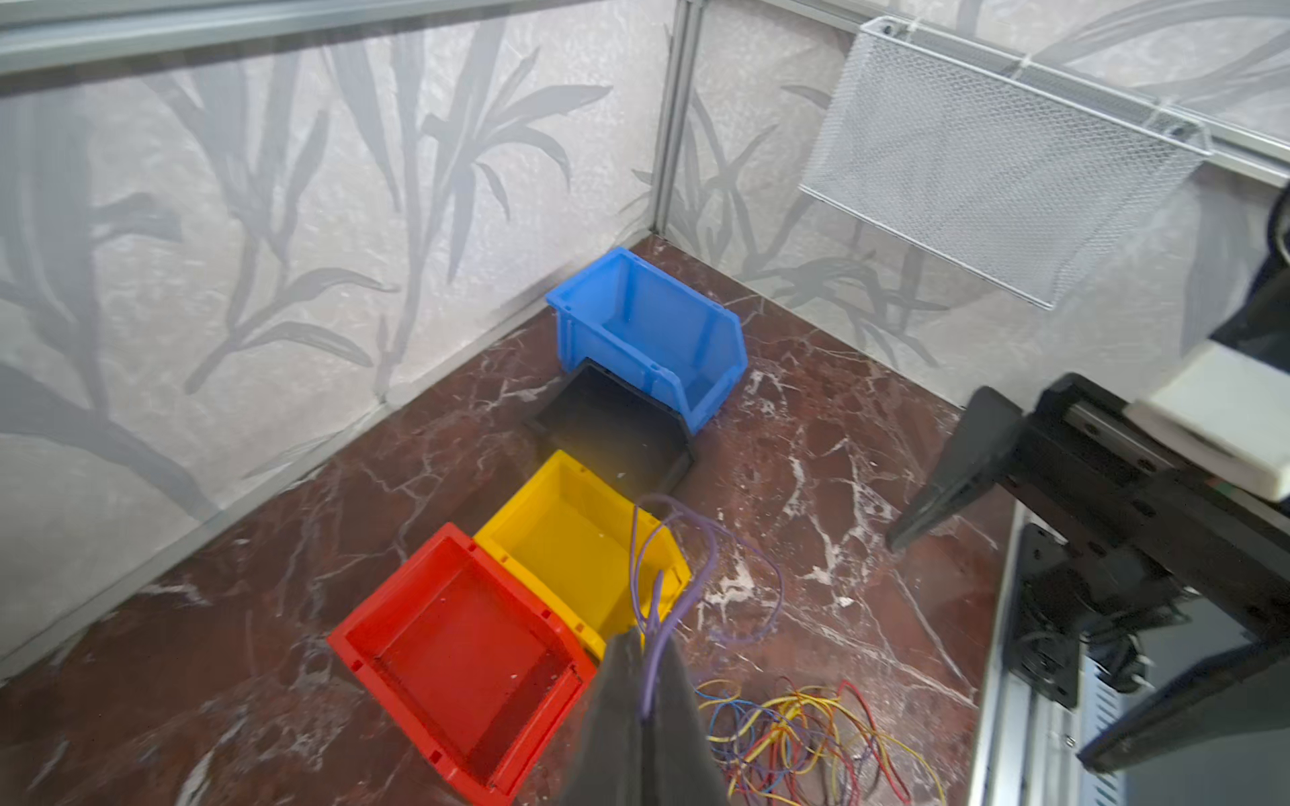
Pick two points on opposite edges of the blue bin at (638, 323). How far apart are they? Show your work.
True span ≈ 26.0 cm
Edges: (557, 287), (731, 391)
Apparent span = sqrt((731 - 557)^2 + (391 - 287)^2) = 203 px
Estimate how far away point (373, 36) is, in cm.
39.6
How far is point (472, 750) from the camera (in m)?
0.382
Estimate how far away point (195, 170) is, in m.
0.344
